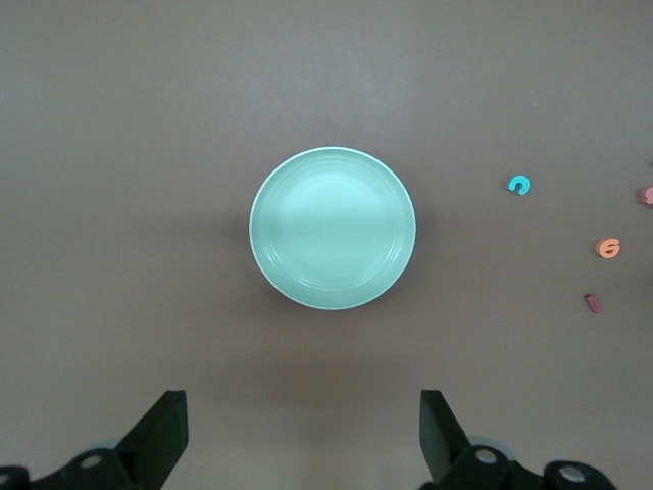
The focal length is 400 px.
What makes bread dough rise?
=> Gas produced by yeast
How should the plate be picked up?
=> Grip it gently by its rim and keep it level while lifting.
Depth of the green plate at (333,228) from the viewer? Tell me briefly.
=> It's about 49.0 centimeters away.
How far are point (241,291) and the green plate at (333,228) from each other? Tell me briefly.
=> That's roughly 14.6 centimeters.
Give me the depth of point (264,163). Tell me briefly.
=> 47.4 centimeters from the camera.
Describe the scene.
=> A mint-green plate sits near the middle of a plain grey-brown surface. Several small colourful pieces, some shaped like letters or numbers, are scattered on the right. Two dark gripper fingers reach in from the bottom edge.
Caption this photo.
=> A round plate and a few small colourful pieces lie on a plain grey surface in front of a dark gripper.
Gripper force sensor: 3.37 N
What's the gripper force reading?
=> 3.37 N
